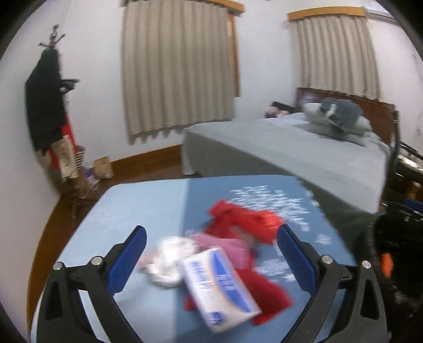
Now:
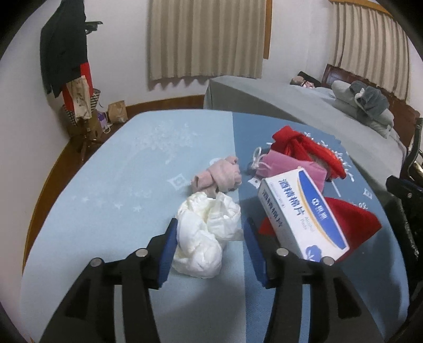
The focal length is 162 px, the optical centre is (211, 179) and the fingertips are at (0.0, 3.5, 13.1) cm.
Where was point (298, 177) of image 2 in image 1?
[211, 257]
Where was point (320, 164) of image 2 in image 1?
[243, 239]
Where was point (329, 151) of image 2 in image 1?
[267, 213]
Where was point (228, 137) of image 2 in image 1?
[178, 212]
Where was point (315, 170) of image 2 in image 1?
[232, 248]
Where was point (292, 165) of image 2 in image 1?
[213, 243]
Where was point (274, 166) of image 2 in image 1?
[200, 244]
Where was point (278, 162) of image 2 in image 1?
[203, 241]
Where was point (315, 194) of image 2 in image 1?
[225, 271]
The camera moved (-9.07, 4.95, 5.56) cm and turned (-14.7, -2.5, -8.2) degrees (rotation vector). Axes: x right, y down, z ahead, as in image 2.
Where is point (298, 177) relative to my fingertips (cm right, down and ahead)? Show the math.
Same point in image 1: (211, 257)
Lens distortion: too large to triangulate
Estimated depth ~ 15.1 cm
Right of the camera ~ 9.0 cm
Down from the camera ~ -0.3 cm
From the fingertips = (right, down, depth) - fingertips = (9.0, -0.3, 15.1) - (0.0, 3.5, 13.1) = (9.0, -3.8, 2.0) cm
Between the fingers? no
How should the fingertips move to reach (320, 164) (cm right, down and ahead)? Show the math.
Same point in image 1: (243, 239)
Lens distortion: too large to triangulate
Estimated depth ~ 18.2 cm
Right of the camera ~ 14.6 cm
Down from the camera ~ -2.0 cm
From the fingertips = (right, down, depth) - fingertips = (14.6, -2.0, 18.2) - (0.0, 3.5, 13.1) = (14.6, -5.5, 5.1) cm
Between the fingers? no
